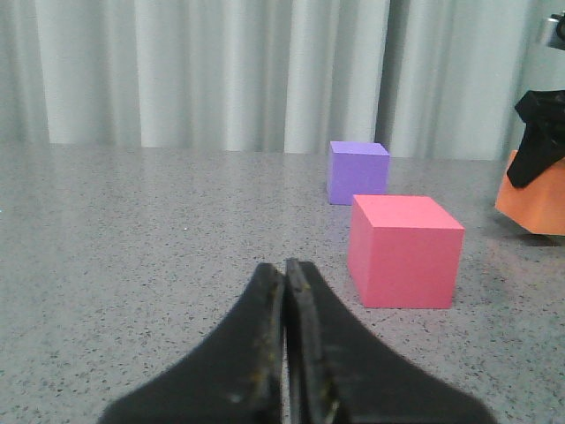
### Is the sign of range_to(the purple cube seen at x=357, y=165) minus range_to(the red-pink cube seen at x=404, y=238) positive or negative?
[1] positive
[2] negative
[1] positive

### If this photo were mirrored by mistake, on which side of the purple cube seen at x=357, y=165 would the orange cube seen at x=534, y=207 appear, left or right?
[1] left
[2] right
[1] left

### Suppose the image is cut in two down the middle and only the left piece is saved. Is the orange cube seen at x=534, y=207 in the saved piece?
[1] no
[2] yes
[1] no

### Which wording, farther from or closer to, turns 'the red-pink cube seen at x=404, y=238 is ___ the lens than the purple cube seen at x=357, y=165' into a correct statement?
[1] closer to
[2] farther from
[1] closer to

